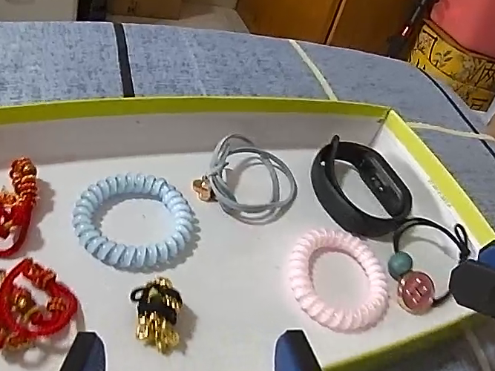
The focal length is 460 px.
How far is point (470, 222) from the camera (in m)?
0.223
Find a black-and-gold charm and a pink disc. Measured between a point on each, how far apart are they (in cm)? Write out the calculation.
Black-and-gold charm: at (162, 314), depth ≈ 16.6 cm
Pink disc: at (418, 291), depth ≈ 20.1 cm
Offset in the image plane ≈ 12.2 cm
Depth offset = 20.1 - 16.6 = 3.5 cm
Total distance = sqrt(offset in the image plane^2 + depth offset^2) = sqrt(12.2^2 + 3.5^2) = 12.7 cm
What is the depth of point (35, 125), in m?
0.211
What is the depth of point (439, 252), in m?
0.237
